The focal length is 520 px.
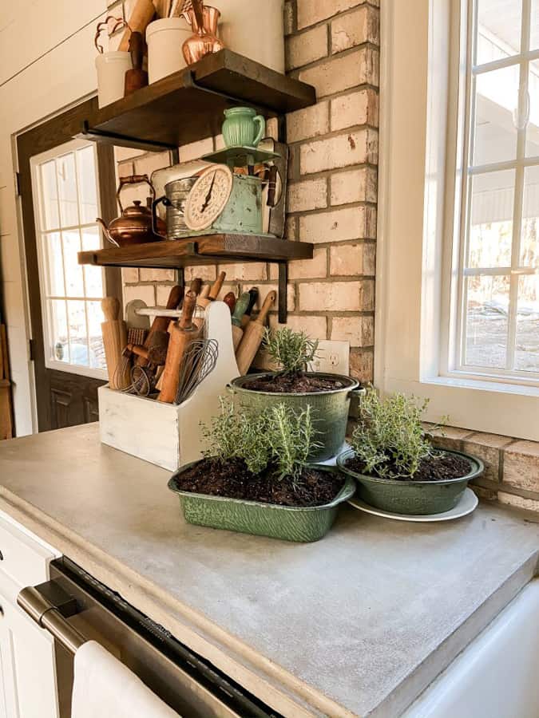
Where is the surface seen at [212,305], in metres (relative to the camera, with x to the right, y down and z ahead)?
(-0.13, -0.12, 1.20)

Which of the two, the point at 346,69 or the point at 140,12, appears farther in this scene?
the point at 140,12

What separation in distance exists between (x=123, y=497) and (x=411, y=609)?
23.6 inches

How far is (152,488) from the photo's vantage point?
1.07m

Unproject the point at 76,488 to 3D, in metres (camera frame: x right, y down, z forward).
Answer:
(-0.40, 0.27, 1.07)

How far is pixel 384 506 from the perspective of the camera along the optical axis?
0.91 metres

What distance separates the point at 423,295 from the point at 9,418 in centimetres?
287

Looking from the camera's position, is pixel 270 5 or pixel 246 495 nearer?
pixel 246 495

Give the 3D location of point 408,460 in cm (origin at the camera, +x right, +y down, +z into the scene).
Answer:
(24, 18, 91)

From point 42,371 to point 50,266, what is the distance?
58cm

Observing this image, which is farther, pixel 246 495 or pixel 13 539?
pixel 13 539

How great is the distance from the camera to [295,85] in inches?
46.9

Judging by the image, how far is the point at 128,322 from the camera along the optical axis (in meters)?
1.53

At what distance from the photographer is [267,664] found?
1.85 feet

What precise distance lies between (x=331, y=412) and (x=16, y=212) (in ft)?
8.50

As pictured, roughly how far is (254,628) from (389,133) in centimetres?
103

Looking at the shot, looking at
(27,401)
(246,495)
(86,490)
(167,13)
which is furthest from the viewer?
(27,401)

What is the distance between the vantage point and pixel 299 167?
129 cm

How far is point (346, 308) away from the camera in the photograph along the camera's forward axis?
4.04 ft

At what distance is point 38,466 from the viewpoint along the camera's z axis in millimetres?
1214

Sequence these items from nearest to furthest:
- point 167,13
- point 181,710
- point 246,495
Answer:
point 181,710, point 246,495, point 167,13

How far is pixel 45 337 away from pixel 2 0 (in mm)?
1757

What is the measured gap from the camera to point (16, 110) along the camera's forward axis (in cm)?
274
